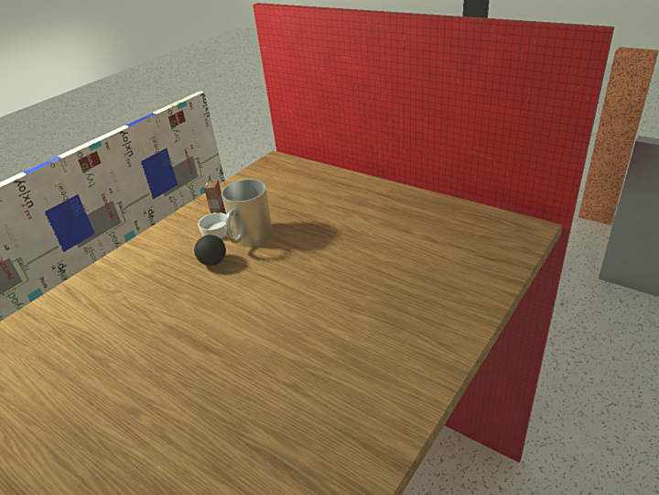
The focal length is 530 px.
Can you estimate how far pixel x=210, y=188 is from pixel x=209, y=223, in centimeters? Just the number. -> 8.4
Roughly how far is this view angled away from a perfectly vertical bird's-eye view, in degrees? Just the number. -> 54
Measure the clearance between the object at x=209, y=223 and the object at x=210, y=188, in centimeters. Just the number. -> 4.1
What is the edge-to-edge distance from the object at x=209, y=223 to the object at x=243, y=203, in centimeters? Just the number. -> 1.3
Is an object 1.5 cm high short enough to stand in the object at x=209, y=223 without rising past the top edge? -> yep
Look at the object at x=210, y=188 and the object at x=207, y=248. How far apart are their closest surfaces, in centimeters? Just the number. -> 16.3
